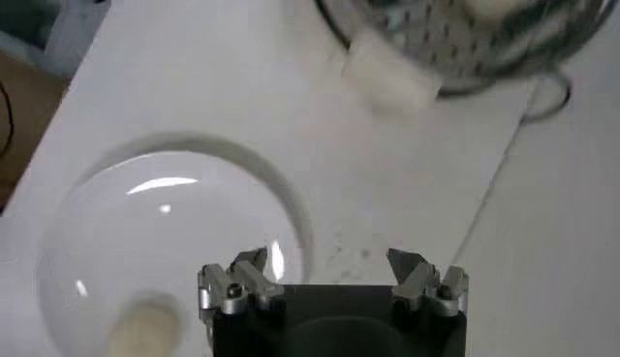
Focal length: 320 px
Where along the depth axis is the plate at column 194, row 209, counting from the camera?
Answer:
Approximately 42.0 cm.
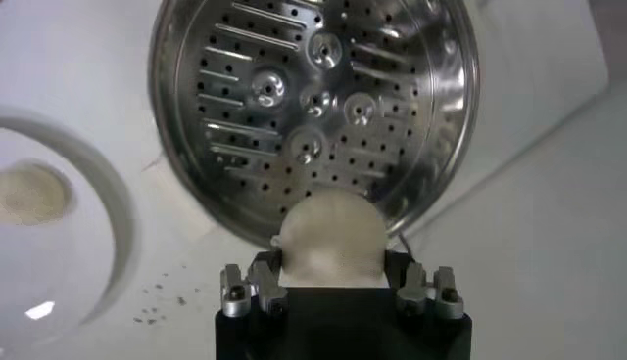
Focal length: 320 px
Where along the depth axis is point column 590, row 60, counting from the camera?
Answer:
Approximately 59.2 cm.
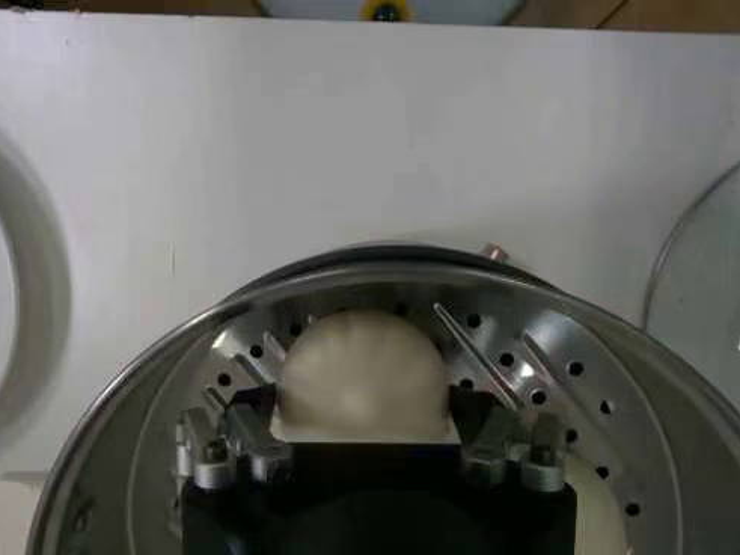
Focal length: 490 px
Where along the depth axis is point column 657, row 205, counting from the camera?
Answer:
Approximately 38.3 cm.
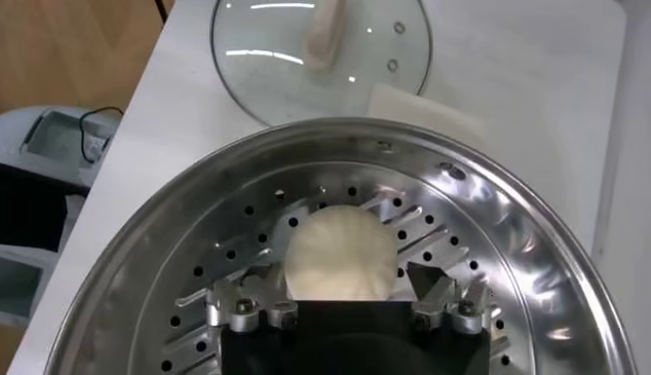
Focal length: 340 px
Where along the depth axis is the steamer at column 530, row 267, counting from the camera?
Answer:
Approximately 21.1 cm.
